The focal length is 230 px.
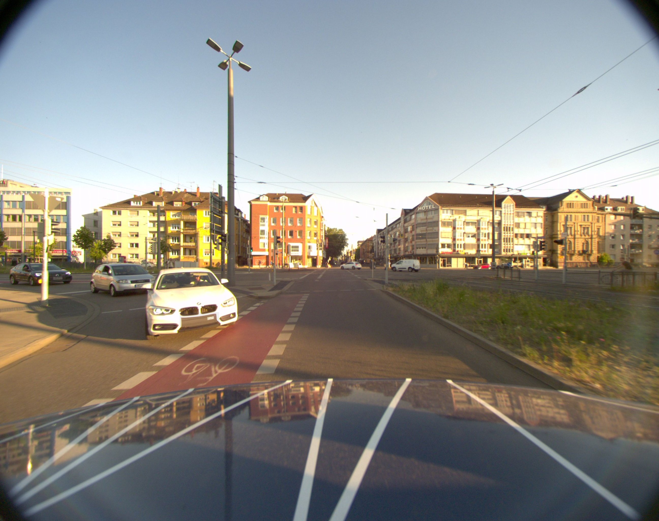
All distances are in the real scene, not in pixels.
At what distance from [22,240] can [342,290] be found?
295 ft

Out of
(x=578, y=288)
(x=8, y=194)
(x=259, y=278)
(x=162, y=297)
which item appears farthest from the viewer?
(x=8, y=194)

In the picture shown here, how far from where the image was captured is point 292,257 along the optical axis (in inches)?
2757

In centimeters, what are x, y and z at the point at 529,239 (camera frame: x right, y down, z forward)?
(5419, -649, 6315)

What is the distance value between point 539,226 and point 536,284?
66.3 metres

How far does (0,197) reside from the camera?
188 ft

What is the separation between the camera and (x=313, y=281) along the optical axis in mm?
18103

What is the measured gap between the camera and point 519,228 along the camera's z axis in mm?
62836

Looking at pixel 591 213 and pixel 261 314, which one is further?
pixel 591 213

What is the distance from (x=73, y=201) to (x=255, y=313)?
82.5 metres

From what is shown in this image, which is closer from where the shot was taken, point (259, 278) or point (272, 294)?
point (272, 294)

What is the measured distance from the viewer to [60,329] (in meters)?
6.14

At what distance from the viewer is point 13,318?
7.36 m

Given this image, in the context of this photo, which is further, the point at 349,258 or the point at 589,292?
the point at 349,258

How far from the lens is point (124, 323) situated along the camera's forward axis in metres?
6.69

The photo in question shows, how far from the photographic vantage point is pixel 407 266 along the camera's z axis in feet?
111

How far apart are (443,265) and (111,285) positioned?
65196mm

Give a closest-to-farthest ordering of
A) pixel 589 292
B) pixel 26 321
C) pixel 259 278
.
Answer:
pixel 26 321 → pixel 589 292 → pixel 259 278

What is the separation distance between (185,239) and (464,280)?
6407 centimetres

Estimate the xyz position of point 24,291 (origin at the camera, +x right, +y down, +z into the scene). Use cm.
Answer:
(-1759, 165, 1329)

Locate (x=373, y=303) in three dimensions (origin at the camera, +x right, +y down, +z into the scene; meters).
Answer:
(1.57, 1.47, 8.43)

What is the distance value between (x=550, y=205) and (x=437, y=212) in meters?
34.0

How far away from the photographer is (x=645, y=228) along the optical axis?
219ft
